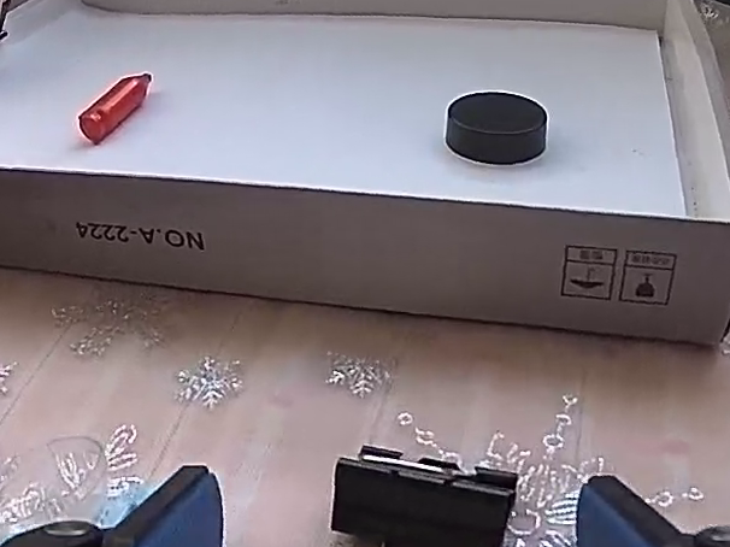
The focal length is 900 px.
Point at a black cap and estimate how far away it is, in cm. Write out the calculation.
Pixel: (495, 127)
Opposite edges: (445, 128), (547, 128)
Apparent size = 547 - 445 = 102 px
Physical size: about 3.3 cm
Depth = focal length * physical size / apparent size = 900 * 3.3 / 102 = 29.1 cm
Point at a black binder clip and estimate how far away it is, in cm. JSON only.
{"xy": [423, 494], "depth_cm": 16.0}
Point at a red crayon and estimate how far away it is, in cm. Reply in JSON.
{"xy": [116, 109], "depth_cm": 31.2}
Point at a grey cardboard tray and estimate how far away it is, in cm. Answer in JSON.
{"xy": [276, 256], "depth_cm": 22.2}
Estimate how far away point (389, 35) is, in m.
0.388
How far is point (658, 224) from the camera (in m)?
0.199
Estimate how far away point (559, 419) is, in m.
0.197
